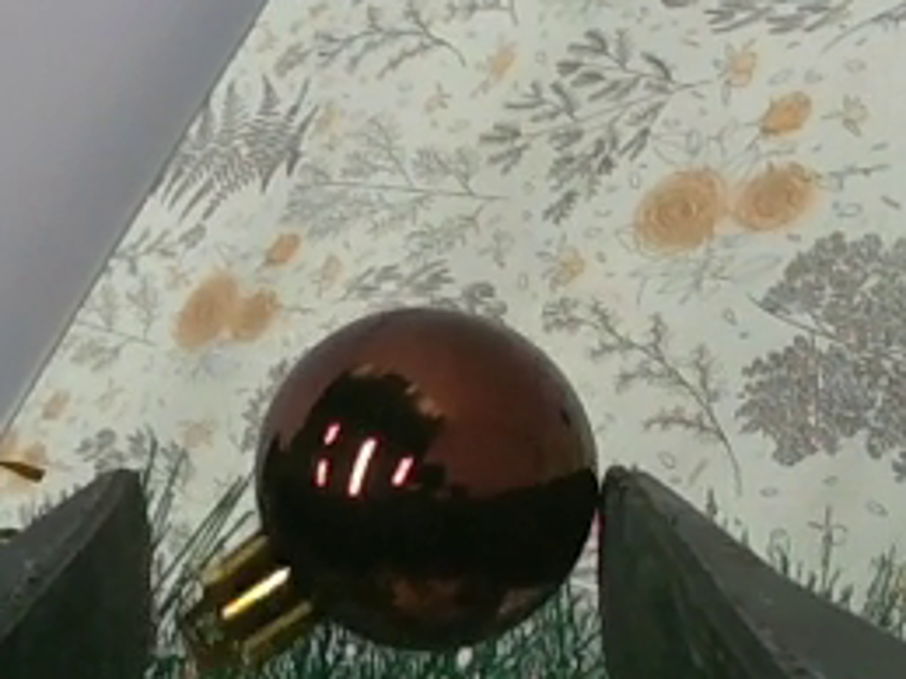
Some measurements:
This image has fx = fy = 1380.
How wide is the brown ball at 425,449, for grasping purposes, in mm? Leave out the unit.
37
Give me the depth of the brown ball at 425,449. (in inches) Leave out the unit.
5.9
